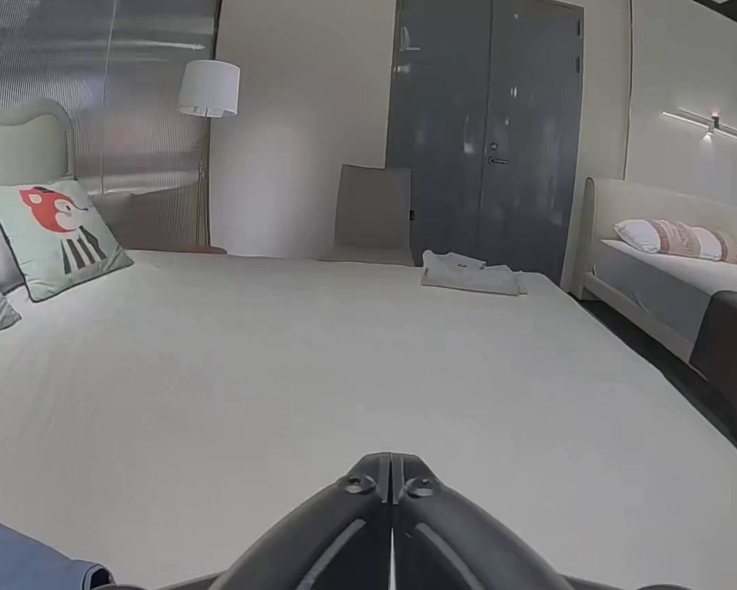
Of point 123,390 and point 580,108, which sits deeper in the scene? point 580,108
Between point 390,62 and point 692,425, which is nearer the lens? point 692,425
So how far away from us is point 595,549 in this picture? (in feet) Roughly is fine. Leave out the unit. 1
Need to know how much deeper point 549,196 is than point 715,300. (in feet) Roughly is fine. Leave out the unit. 5
